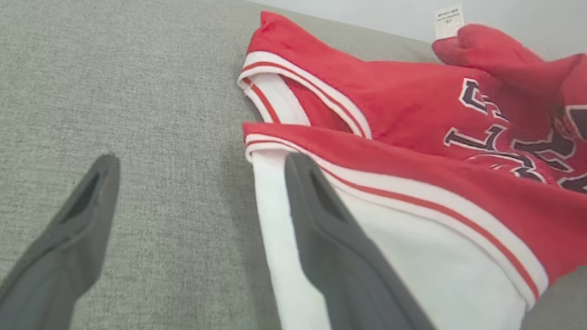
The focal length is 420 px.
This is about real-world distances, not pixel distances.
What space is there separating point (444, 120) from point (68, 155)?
23.0 centimetres

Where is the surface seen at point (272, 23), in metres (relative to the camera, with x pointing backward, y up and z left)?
(-0.269, 0.093, 0.014)

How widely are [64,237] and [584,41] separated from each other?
0.969 m

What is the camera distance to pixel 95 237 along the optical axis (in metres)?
0.079

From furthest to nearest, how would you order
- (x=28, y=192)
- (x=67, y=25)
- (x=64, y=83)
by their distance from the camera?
(x=67, y=25)
(x=64, y=83)
(x=28, y=192)

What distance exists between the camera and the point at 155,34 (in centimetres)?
27.8

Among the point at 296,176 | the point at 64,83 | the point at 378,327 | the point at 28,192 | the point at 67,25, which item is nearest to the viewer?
the point at 378,327

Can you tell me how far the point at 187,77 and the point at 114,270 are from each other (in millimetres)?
141

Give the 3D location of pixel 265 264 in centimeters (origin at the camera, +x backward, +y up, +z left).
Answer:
(-18.3, -4.4, 1.3)

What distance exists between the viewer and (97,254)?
8.1cm

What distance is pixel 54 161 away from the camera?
6.61 inches

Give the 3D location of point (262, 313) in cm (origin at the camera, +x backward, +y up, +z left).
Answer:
(-16.8, -6.1, 1.3)

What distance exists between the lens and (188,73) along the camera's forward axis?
25.6 cm

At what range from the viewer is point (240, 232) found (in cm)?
18.8

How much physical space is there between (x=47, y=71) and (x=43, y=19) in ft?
0.208

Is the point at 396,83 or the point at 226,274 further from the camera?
the point at 396,83

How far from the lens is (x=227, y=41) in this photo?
1.022 ft

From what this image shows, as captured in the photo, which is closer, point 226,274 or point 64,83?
point 226,274

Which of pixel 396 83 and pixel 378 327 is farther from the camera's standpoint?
pixel 396 83

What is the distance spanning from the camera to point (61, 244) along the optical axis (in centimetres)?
7.1

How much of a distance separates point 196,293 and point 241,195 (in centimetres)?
5.7

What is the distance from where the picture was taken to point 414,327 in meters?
0.069

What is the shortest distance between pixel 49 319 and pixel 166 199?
0.119m
